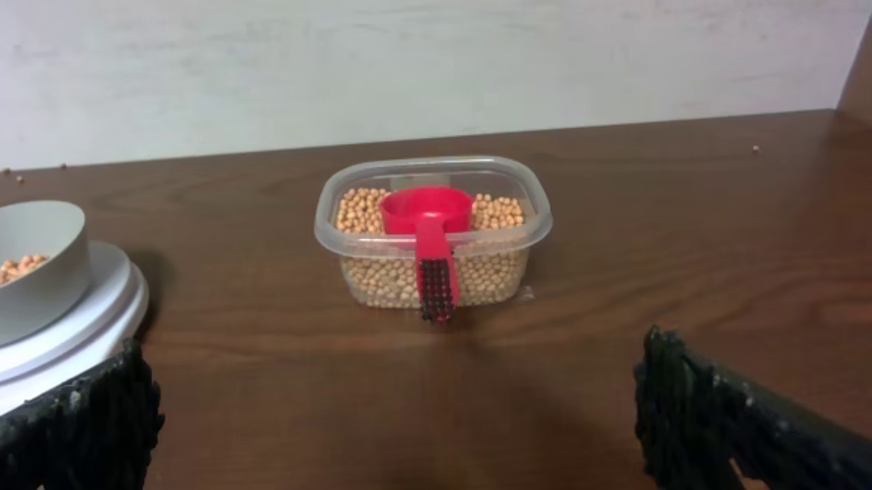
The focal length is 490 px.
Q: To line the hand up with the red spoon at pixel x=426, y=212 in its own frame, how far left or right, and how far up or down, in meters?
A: It's 0.027 meters to the right and 0.072 meters down.
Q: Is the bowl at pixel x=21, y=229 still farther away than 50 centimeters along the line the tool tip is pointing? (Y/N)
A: N.
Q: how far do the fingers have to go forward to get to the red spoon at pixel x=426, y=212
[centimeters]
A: 24.9 centimeters or so.
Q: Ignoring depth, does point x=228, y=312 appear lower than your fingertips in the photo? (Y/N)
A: N.
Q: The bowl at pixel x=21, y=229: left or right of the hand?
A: Left, as far as I can tell.
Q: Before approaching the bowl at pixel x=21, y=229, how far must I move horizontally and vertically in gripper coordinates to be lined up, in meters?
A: The alignment correction needed for the bowl at pixel x=21, y=229 in the tool frame is 0.269 meters to the left and 0.084 meters down.
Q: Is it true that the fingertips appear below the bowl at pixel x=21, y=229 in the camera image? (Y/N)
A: Y.
